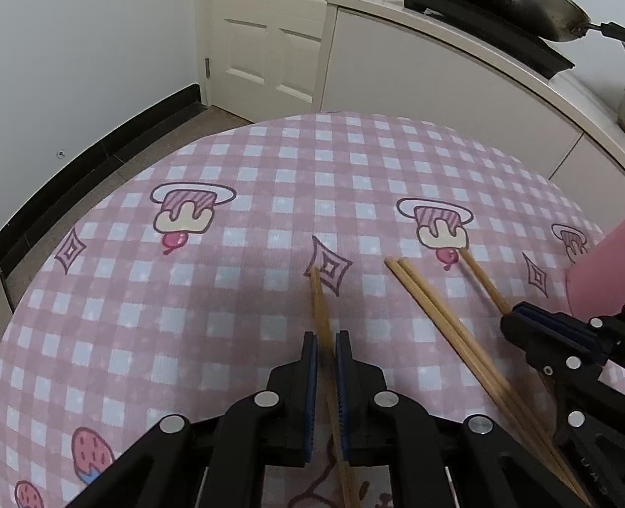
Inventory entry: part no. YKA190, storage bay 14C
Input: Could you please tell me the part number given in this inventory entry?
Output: The part number in the entry is YKA190.
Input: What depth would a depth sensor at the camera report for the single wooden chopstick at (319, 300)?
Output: Depth: 5.5 in.
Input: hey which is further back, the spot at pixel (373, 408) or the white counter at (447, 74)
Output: The farther one is the white counter at (447, 74).
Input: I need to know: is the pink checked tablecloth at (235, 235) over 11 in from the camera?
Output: no
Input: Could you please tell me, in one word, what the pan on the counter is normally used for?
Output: Cooking
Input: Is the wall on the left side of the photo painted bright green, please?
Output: No, the wall on the left is a pale whitish grey.
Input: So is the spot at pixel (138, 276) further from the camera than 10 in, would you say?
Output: no
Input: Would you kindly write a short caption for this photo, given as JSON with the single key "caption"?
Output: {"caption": "A black gripper over thin wooden sticks on a pink checked tablecloth"}
